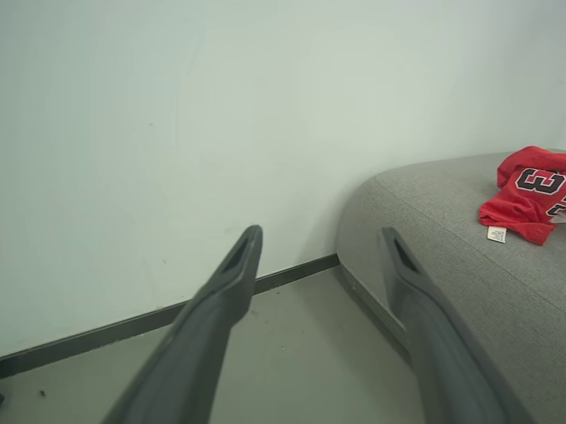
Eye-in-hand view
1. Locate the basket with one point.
I can't find the basket in this picture.
2. What's the depth of pixel [325, 225] in this frame?
Approximately 70.2cm.
3. Checking: how far is the clothes at [555, 194] from my camera right now?
Looks like 38.3cm.
4. Along the viewing direction, how far away is the wall at [178, 117]?
41.7cm from the camera.
5. From this vantage point, how far off is the seat at [530, 283]?
35.1cm, roughly.
